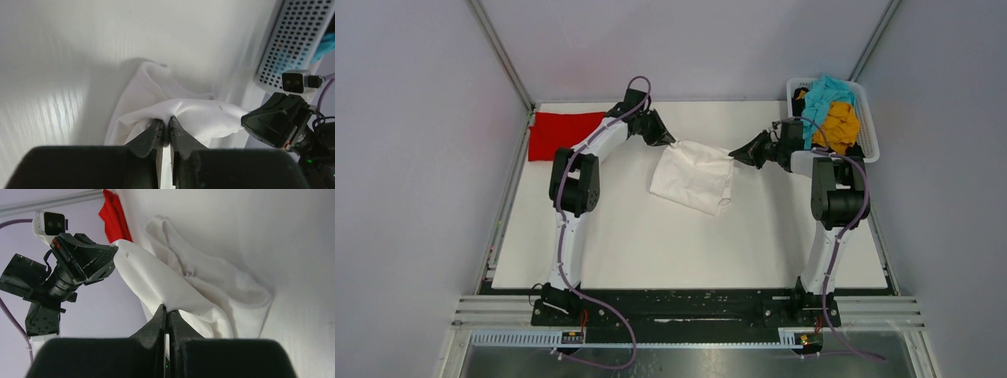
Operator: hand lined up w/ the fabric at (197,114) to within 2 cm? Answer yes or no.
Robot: No
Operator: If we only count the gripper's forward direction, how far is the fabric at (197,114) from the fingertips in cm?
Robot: 2.3 cm
